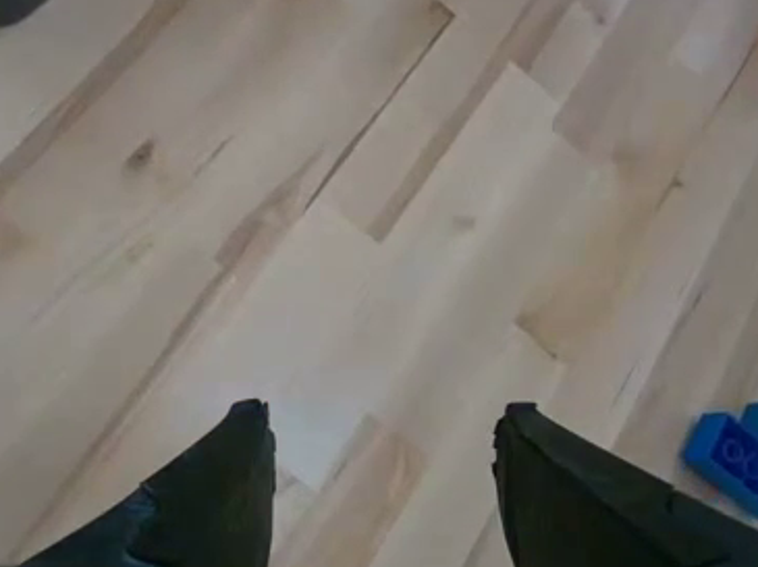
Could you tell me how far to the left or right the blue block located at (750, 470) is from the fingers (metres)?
0.23 metres right

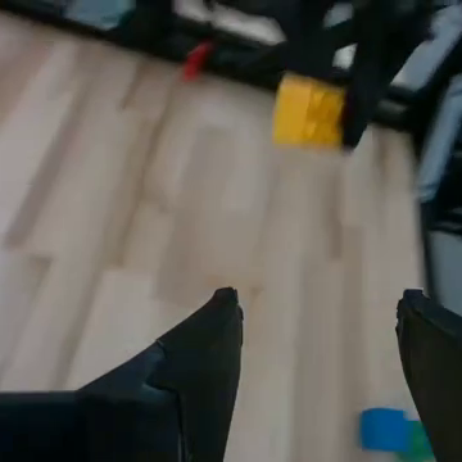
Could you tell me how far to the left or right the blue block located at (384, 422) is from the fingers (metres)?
0.07 metres right

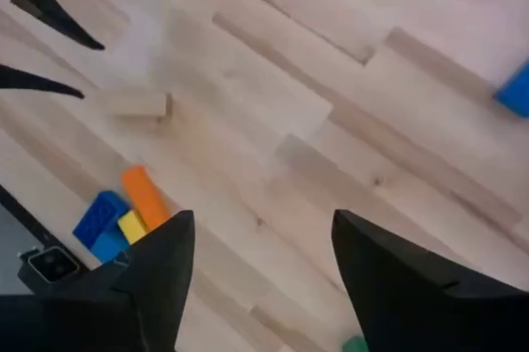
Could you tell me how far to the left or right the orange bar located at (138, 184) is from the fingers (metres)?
0.12 metres left

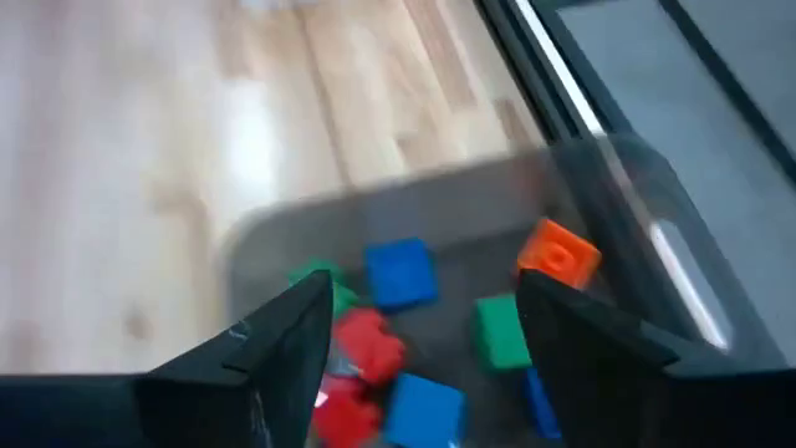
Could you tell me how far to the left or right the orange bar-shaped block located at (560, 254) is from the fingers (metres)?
0.08 metres right

